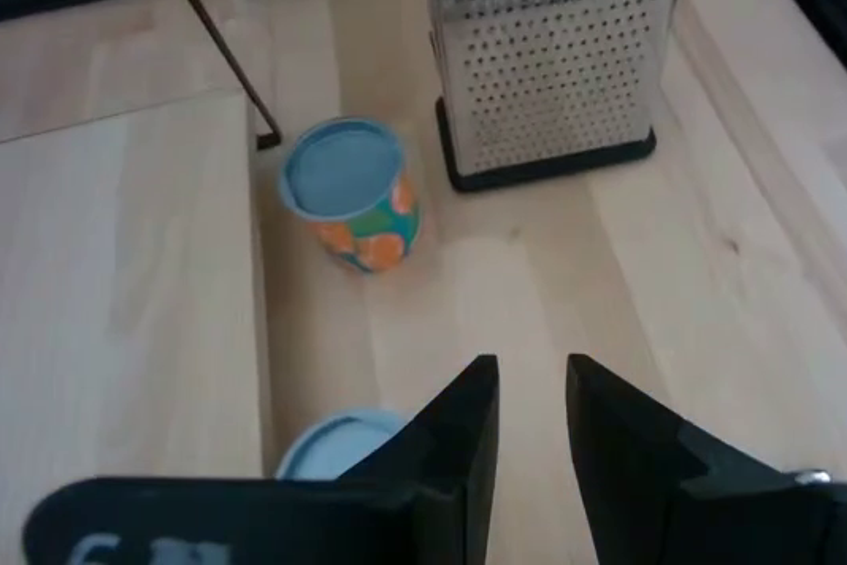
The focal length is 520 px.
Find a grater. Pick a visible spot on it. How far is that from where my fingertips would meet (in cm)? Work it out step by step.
Where the fingertips would meet: pixel (530, 375), depth ≈ 11.0 cm
Grater: pixel (546, 56), depth ≈ 24.6 cm
Ahead = object depth − fingertip depth = 24.6 − 11.0 = 13.6 cm
Right of the fingertips ≈ 2.1 cm
Down from the fingertips ≈ -12.9 cm
Straight-line distance = √(ahead² + right² + down²) = √(13.6² + 2.1² + (-12.9)²) = 18.9 cm
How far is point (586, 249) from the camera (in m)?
0.29
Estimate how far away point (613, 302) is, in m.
0.28
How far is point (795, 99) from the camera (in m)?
0.32
